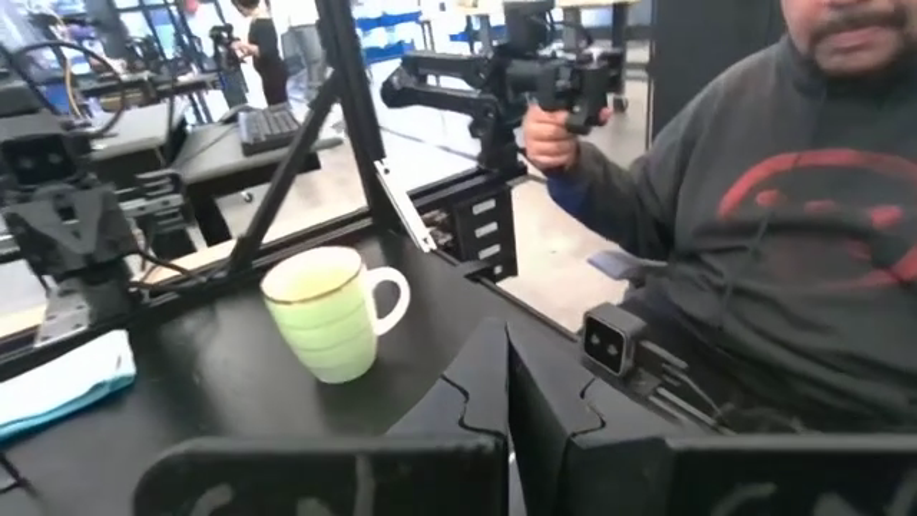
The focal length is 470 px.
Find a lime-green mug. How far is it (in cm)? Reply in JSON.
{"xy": [320, 285], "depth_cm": 39.0}
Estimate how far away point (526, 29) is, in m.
0.660
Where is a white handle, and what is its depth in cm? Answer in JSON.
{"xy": [383, 274], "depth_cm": 41.8}
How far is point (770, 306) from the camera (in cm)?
61.9
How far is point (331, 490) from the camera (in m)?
0.036
